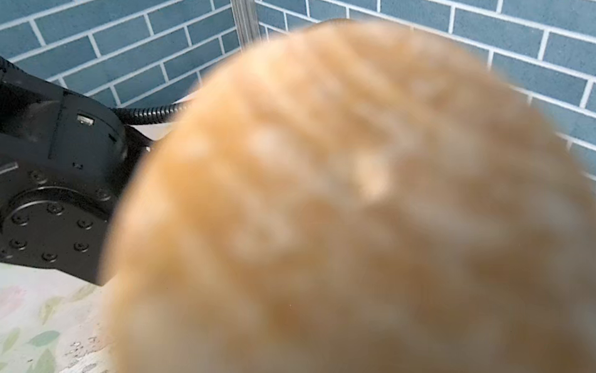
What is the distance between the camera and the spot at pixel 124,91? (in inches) ~30.6 inches.
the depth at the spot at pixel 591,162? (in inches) ~19.9 inches.
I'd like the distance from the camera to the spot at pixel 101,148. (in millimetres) ~228 millimetres.
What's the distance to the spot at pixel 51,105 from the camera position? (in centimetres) ~22.9 centimetres.
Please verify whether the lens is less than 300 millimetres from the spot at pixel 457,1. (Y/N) N.
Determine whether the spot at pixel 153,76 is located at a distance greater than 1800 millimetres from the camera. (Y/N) N.
